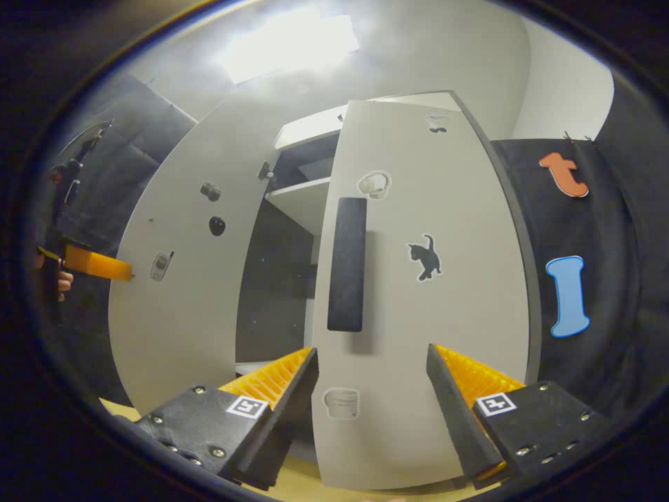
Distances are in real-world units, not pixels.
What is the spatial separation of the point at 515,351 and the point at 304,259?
23.66 inches

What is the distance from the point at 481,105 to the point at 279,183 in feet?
6.697

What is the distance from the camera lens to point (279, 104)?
0.554 m

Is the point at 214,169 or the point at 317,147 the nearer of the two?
the point at 214,169

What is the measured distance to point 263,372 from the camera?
0.105 meters

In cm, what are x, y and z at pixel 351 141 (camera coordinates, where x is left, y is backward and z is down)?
(-2.0, -31.1, -19.4)

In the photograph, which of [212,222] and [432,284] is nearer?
[432,284]

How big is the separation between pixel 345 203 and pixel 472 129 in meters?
0.318

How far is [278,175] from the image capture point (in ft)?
1.863

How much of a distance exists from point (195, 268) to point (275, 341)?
0.294 meters

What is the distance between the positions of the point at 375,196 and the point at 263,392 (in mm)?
252

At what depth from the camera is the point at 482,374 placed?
0.081m

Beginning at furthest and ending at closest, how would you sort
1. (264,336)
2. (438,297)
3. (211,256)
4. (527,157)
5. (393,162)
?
(527,157), (264,336), (211,256), (393,162), (438,297)

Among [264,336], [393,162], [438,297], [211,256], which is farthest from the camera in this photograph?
[264,336]

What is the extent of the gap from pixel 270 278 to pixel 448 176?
45.8 cm

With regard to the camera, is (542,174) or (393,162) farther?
(542,174)

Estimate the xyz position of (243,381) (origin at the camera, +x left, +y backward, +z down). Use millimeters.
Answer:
(53, -94, 77)

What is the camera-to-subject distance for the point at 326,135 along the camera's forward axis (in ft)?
1.616

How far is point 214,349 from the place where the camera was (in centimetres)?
32.9

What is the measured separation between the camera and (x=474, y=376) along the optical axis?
0.269ft

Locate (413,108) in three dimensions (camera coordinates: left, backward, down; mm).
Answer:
(-141, -338, -327)

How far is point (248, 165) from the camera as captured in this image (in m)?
0.466

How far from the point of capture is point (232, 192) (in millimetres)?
425
